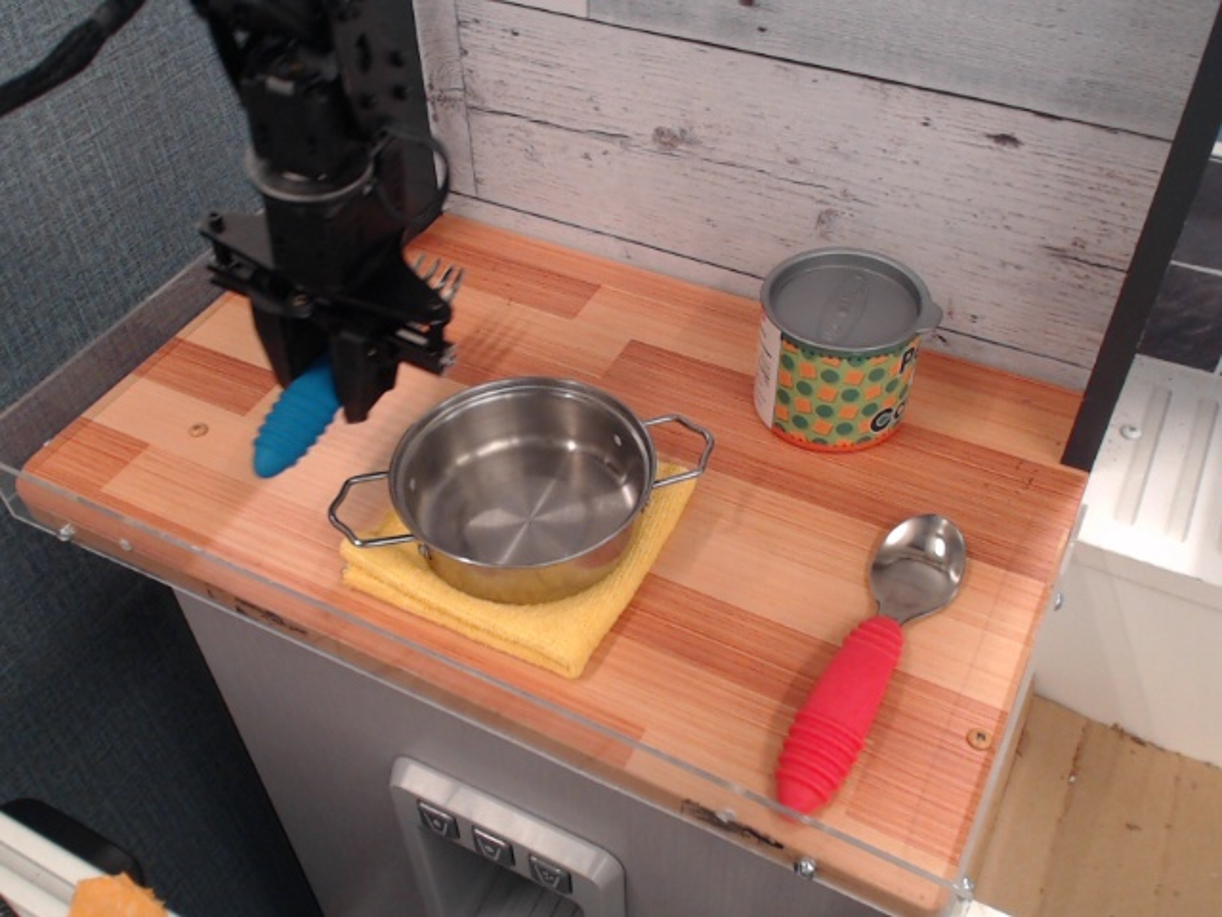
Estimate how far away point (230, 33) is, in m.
0.349
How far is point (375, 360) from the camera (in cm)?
42.5
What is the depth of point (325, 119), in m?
0.355
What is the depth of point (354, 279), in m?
0.414
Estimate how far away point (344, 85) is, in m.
0.345
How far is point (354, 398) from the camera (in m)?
0.444
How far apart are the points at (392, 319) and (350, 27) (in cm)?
11.8
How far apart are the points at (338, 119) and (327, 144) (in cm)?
0.8
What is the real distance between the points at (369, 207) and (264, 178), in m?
0.040
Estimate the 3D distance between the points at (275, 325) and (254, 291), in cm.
1.4
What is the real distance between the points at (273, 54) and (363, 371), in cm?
11.6
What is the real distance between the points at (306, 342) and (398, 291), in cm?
6.2
